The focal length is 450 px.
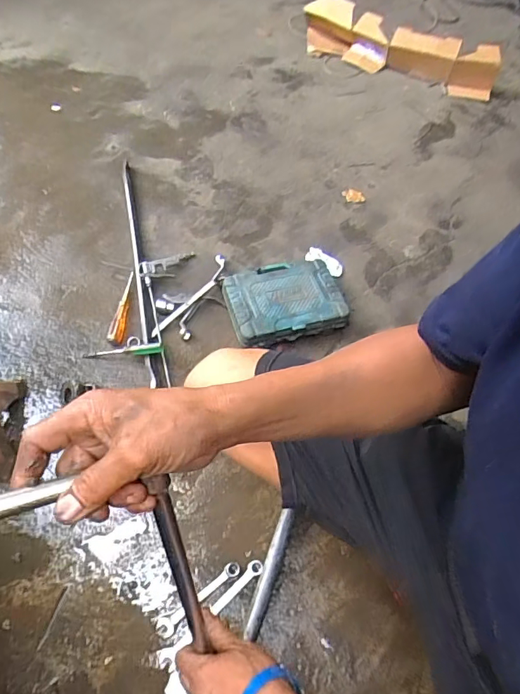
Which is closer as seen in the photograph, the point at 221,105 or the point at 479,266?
the point at 479,266

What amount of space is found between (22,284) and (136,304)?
262 millimetres

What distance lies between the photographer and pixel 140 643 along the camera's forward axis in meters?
0.666

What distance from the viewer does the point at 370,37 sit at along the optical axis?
1.592 metres

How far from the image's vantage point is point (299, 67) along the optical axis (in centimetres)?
155.1

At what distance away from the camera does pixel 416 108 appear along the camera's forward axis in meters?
1.471

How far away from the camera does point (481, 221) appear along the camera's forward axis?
119.6cm

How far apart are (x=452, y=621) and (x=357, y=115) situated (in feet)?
4.722

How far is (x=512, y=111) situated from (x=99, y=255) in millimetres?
1379

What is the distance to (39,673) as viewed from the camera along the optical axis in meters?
0.642

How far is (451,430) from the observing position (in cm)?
47.7

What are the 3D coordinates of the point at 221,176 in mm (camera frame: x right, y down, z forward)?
(-103, -458, 1224)

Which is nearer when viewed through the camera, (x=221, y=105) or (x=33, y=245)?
(x=33, y=245)

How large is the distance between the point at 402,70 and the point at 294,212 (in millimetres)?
802

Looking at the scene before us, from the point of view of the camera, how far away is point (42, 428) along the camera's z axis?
0.305 m

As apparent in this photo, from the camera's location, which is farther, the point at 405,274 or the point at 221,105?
the point at 221,105

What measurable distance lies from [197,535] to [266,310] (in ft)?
1.457

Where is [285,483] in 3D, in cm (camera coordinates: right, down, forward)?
(3.0, 16.2, 54.3)

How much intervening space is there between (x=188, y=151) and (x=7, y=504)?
3.869 ft

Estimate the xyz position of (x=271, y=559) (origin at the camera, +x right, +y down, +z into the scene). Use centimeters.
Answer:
(1.7, 33.5, 71.6)

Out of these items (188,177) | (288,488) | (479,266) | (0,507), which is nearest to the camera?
(0,507)

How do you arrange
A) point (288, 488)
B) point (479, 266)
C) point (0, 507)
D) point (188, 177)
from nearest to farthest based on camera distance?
point (0, 507), point (479, 266), point (288, 488), point (188, 177)

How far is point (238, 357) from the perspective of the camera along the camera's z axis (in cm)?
59.5
